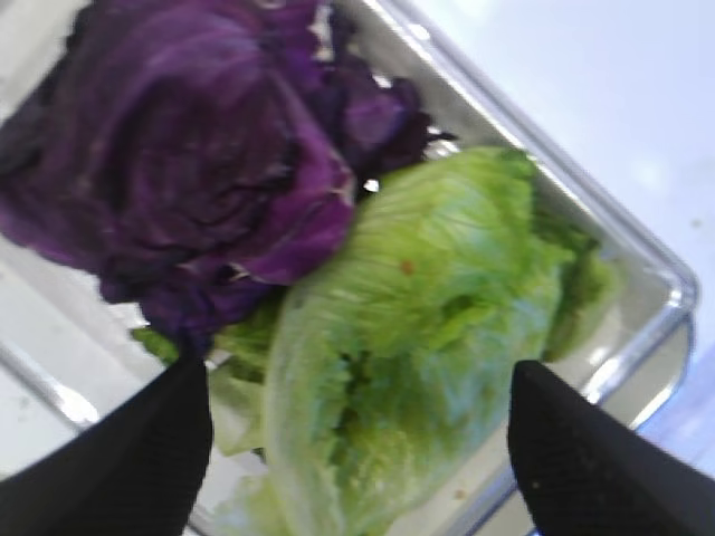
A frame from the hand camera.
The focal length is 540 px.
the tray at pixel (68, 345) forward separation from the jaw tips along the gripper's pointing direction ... 6.7 centimeters.
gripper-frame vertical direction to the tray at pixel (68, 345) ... Down.
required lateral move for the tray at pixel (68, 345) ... Left.
